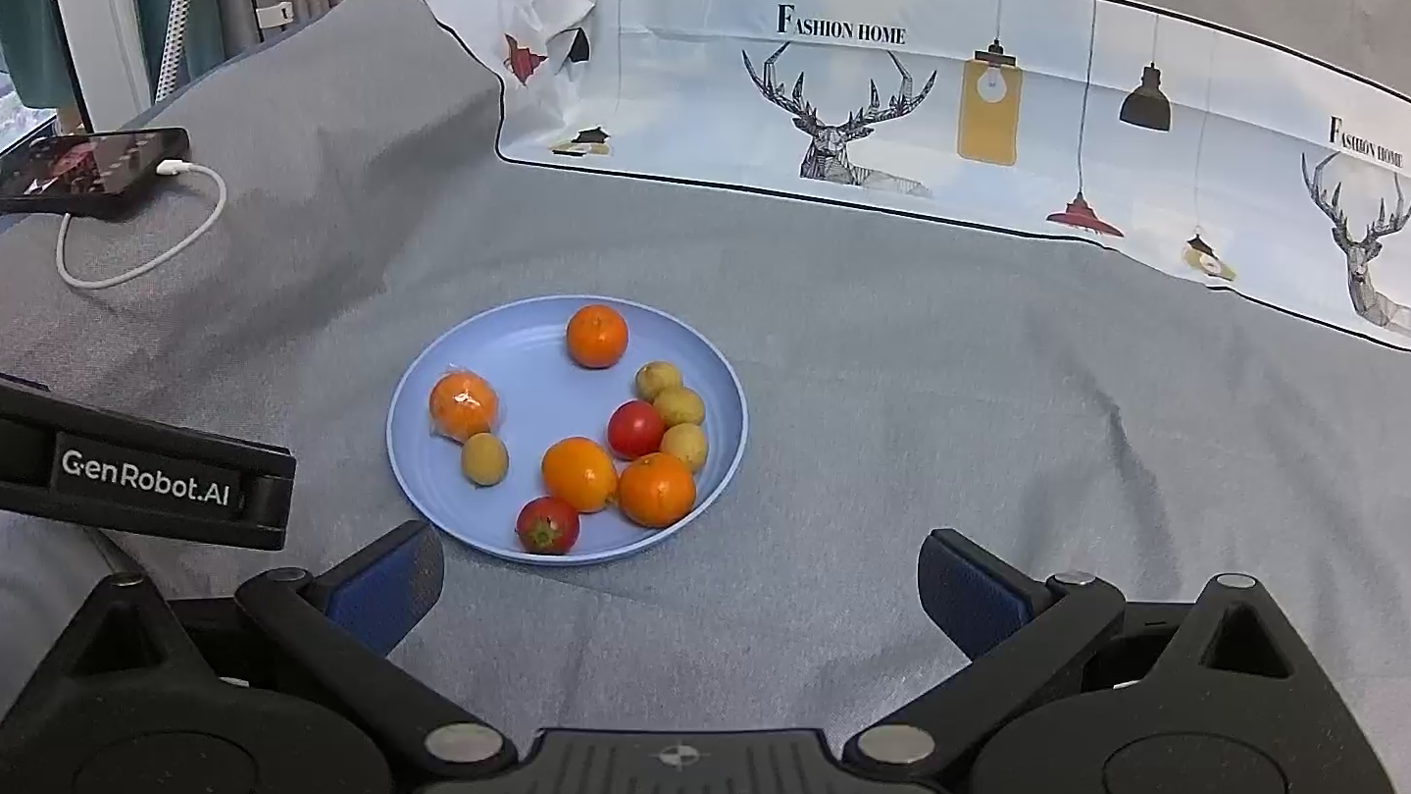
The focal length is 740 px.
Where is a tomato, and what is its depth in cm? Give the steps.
Location: (548, 524)
Edges: (515, 526), (579, 526)
Span in the image = 579 - 515 = 64 px
True span ≈ 3.1 cm
Distance = focal length * true span / span in the image = 740 * 3.1 / 64 = 35.8 cm
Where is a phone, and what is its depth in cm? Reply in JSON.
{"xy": [86, 171], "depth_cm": 30.9}
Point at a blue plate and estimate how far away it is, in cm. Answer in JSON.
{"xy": [503, 348], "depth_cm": 45.2}
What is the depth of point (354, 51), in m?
0.48
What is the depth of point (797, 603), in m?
0.34
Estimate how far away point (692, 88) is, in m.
0.72
